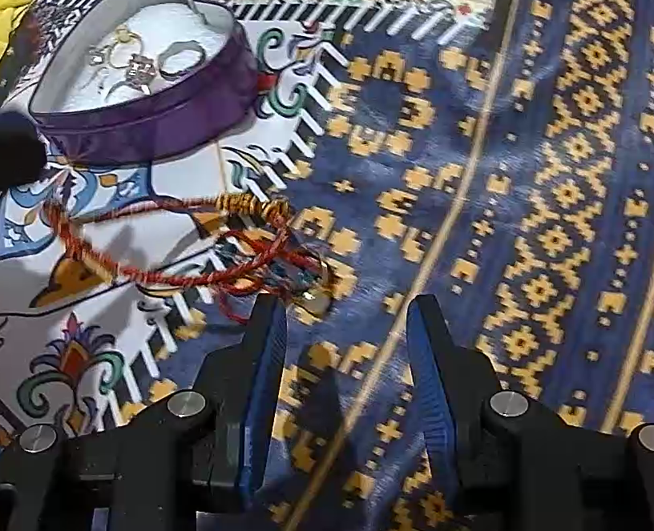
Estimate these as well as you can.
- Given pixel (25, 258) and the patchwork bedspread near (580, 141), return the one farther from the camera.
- pixel (25, 258)
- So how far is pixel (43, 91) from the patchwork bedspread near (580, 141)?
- ~21.9 cm
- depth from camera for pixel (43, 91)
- ~18.4 cm
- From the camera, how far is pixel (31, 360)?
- ~16.0 cm
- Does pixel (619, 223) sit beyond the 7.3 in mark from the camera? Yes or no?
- no
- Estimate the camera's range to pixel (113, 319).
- ~16.5 cm
